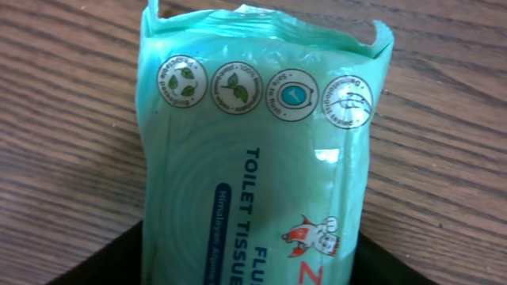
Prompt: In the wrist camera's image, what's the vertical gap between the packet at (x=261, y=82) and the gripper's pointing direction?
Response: 5.8 cm up.

